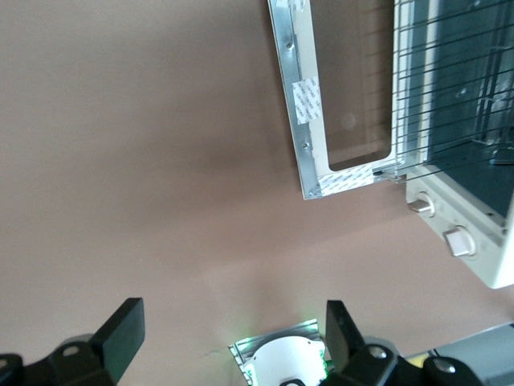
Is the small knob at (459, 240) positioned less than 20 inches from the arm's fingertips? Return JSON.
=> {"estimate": true}
